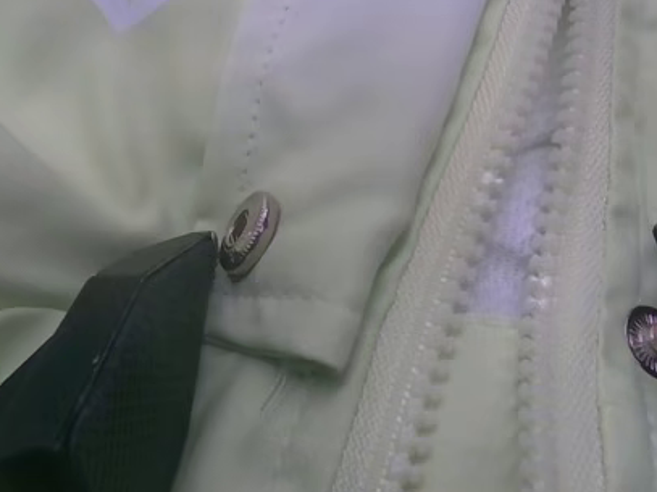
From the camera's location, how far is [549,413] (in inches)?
3.14

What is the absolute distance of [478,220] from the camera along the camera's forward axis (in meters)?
0.09

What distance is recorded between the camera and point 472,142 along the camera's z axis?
0.09 meters

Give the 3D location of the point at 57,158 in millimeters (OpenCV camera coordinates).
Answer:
(-41, -13, 99)

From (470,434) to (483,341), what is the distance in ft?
0.04

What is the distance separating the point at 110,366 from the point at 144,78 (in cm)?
5.7

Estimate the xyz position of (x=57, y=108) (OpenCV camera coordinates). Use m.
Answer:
(-0.043, -0.022, 0.103)

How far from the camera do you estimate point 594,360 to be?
0.270 feet

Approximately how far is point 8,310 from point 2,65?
42 millimetres

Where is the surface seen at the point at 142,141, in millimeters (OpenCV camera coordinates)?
(-30, -17, 103)

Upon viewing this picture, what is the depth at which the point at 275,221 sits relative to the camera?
3.77 inches

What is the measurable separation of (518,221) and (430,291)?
17 millimetres

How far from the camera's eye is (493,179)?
3.60 inches

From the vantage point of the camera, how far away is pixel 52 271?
0.303 ft

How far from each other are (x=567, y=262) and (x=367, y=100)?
0.04 metres

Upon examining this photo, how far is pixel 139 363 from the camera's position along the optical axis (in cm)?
7.4

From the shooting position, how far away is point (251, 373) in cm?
9.3
